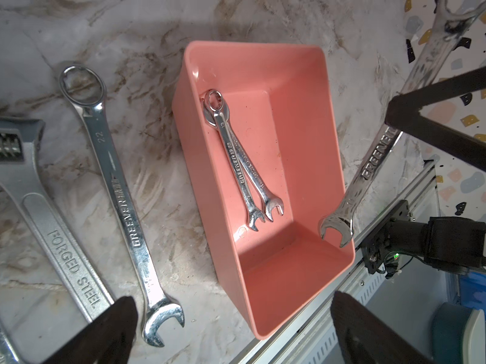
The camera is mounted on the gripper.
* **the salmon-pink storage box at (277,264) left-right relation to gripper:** Right
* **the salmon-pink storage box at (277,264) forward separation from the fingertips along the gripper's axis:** 13.6 centimetres
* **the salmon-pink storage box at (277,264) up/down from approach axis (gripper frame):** 11.8 centimetres down
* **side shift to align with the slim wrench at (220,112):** 1.6 centimetres left
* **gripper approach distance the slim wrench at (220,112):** 18.0 centimetres
